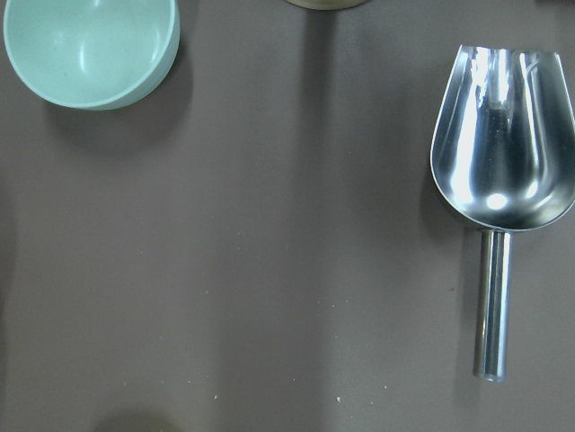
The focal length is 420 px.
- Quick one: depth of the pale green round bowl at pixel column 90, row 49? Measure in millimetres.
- Approximately 354 mm.
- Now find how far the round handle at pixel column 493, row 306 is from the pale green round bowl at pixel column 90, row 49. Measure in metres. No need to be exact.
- Around 0.37 m.
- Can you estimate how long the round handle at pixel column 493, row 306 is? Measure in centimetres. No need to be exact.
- around 9 cm
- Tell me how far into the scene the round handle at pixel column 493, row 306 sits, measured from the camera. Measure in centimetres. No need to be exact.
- The round handle at pixel column 493, row 306 sits about 26 cm away.
